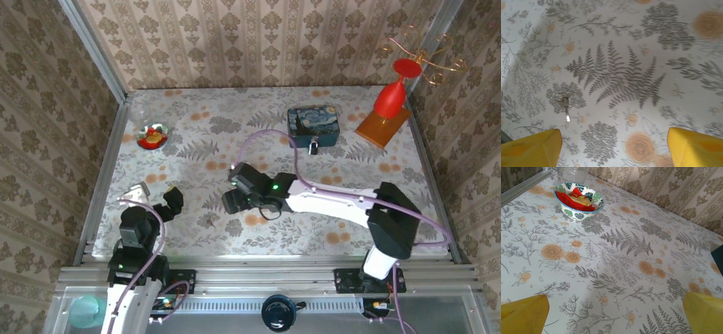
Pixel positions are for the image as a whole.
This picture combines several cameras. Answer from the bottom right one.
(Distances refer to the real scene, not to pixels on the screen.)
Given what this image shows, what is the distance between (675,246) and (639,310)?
282mm

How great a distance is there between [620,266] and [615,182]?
427mm

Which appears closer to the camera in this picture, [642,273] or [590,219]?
[642,273]

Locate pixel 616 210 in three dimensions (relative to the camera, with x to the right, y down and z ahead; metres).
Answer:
(0.012, -0.136, 0.456)

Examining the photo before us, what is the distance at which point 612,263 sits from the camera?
1.001 ft

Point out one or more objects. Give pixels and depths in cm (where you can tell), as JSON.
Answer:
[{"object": "clear glass", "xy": [572, 172]}, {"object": "patterned bowl", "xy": [579, 215], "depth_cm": 31.1}]

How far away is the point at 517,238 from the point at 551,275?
0.103 metres

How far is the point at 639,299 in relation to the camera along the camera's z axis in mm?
273

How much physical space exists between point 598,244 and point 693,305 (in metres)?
0.264

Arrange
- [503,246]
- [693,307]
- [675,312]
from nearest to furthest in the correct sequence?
1. [693,307]
2. [503,246]
3. [675,312]

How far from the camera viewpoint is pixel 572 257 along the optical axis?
0.278 meters

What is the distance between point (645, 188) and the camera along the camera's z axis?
1.899 ft

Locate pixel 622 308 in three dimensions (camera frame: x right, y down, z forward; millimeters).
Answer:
(18, 107, 248)

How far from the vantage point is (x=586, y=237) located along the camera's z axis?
1.075ft

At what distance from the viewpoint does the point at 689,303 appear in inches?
3.40

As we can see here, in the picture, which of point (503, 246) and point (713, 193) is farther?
point (713, 193)

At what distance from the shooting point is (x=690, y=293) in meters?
0.086

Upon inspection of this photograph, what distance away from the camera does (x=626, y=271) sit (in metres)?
0.305
